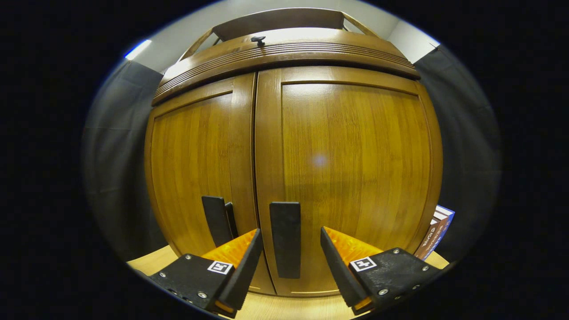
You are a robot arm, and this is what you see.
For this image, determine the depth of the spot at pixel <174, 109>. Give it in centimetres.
19.0 cm.

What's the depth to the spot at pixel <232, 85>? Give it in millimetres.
169 mm.

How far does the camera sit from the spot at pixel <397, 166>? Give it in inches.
5.8 in.

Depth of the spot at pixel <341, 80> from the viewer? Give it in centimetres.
14.6 cm.

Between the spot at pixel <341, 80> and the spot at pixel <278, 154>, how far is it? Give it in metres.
0.139 m.

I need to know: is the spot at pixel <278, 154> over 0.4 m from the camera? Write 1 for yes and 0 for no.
0

